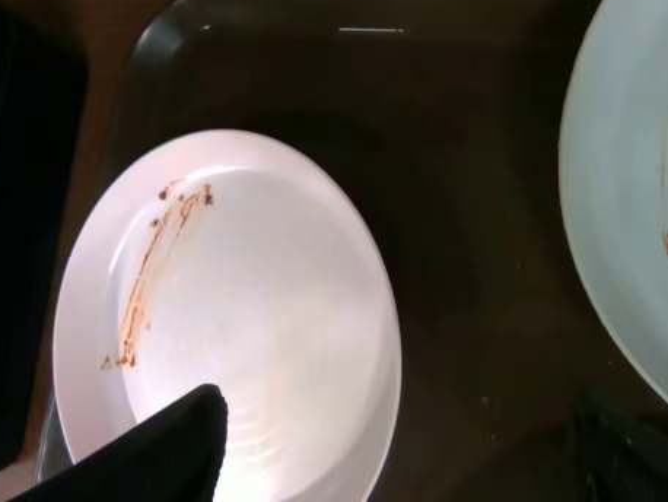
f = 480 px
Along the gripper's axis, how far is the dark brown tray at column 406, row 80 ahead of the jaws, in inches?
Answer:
About 5.3 in
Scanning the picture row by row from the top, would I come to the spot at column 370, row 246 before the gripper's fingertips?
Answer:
Yes
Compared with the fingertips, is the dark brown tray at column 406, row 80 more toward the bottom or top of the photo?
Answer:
Top
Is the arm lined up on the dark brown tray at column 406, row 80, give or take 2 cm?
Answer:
No
